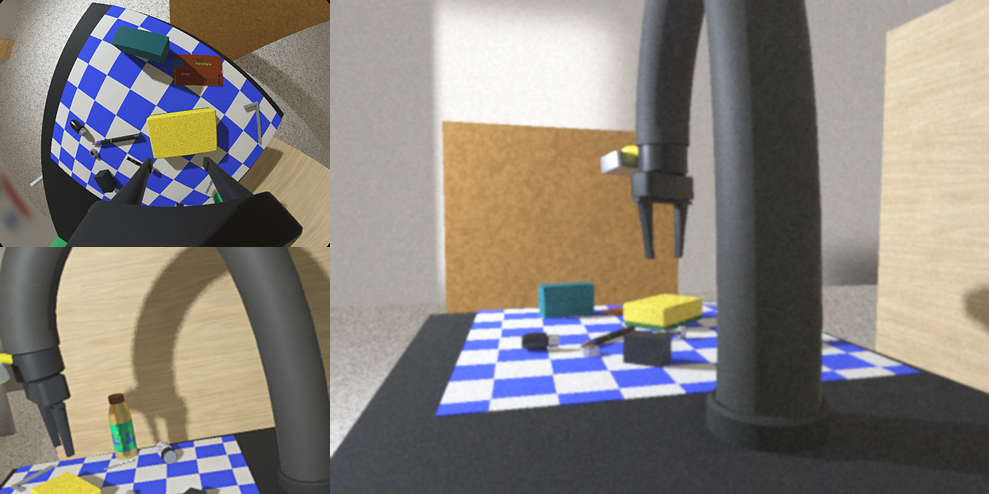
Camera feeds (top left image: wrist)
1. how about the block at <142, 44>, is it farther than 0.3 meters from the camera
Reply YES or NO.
NO.
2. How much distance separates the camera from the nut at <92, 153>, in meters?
The nut at <92, 153> sits about 0.238 meters away.
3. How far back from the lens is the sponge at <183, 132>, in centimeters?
Approximately 18.7 centimeters.
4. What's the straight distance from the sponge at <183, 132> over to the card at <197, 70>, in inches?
Straight line: 4.2 inches.
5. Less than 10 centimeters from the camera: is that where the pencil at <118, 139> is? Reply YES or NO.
NO.
